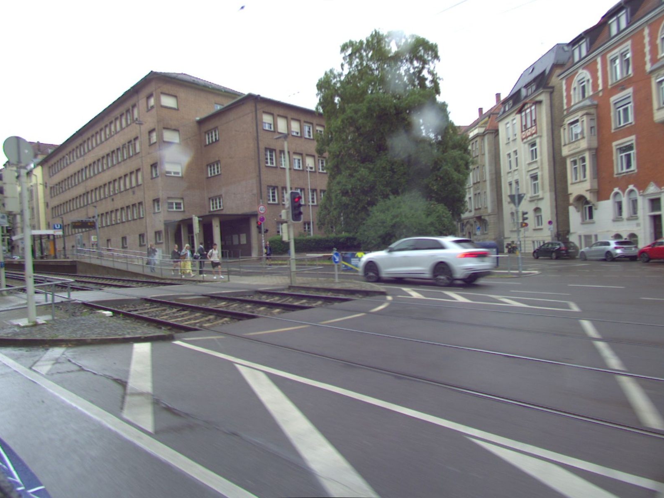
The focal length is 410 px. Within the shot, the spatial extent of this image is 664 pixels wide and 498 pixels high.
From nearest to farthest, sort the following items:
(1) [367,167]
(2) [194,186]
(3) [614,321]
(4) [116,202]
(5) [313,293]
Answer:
(3) [614,321], (5) [313,293], (1) [367,167], (2) [194,186], (4) [116,202]

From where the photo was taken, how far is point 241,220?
128 feet

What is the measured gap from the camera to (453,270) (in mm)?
13044

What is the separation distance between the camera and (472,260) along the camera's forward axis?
1272cm

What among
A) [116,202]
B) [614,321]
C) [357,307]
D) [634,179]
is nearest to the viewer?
[614,321]

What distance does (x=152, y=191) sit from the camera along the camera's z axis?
41463 millimetres

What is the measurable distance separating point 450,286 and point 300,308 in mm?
5265

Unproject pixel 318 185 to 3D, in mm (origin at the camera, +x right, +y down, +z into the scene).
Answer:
(-1383, -6335, 42758)

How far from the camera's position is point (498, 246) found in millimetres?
12371

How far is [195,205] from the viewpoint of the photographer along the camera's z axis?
42444mm

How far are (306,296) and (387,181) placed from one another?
1386 cm

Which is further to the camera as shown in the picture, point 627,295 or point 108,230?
point 108,230

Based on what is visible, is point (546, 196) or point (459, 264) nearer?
point (459, 264)

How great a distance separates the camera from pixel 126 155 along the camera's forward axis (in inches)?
1836

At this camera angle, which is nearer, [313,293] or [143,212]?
[313,293]

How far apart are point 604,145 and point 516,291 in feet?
98.4

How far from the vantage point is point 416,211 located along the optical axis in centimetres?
2242

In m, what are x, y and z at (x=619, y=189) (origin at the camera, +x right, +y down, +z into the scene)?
(22.61, -4.52, 32.62)

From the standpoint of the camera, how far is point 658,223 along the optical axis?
97.6 ft

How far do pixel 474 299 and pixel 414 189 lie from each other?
1625 cm

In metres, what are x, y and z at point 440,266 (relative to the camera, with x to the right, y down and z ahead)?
(3.51, 0.56, 13.38)

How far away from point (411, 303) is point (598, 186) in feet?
109

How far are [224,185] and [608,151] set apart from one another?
33.8 metres
